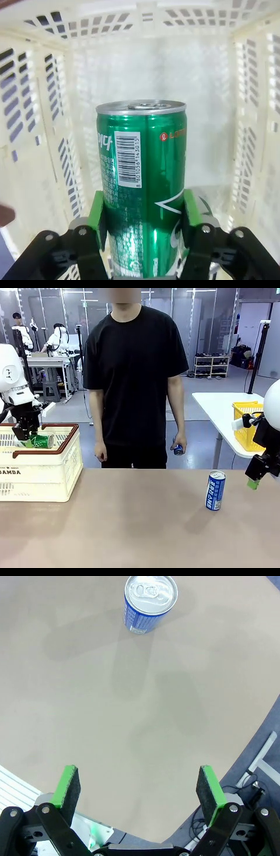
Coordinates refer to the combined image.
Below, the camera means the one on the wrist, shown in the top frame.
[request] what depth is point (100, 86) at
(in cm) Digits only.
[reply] 28.9
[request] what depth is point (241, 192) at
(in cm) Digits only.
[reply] 27.7
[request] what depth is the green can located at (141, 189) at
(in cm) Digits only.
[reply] 11.0
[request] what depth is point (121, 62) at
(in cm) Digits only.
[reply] 27.8
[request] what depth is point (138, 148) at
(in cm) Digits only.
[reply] 10.6
